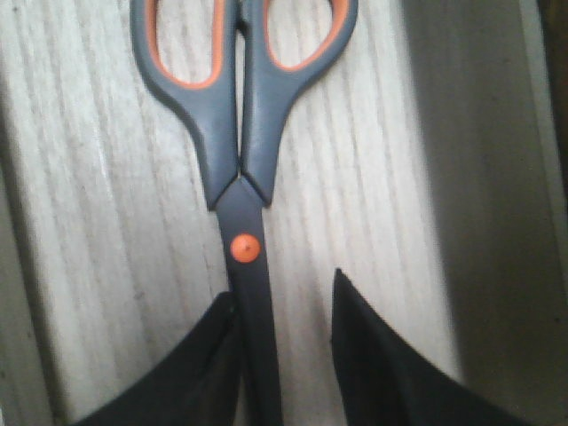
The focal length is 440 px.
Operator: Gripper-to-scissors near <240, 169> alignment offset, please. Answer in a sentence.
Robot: The gripper is lined up with the scissors near <240, 169> once it moves 1.8 cm to the left and 2.9 cm up.
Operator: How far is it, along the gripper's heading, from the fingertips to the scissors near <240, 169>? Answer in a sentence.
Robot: The fingertips would come level with the scissors near <240, 169> after a forward move of 4.8 cm.
